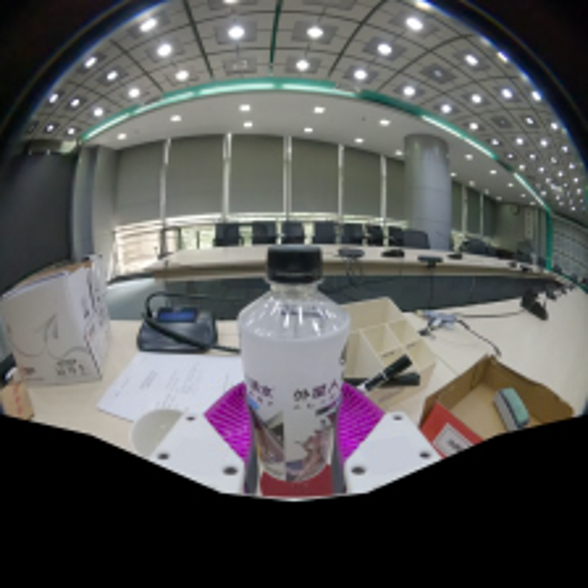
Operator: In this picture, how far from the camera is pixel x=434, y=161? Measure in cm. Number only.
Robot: 319.7
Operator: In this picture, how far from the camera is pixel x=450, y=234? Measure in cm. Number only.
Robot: 365.4
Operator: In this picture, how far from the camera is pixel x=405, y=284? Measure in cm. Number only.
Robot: 192.3
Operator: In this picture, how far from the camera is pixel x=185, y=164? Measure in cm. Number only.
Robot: 398.5
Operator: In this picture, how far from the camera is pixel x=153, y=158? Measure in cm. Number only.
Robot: 367.5
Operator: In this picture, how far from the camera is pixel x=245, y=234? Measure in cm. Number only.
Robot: 451.7
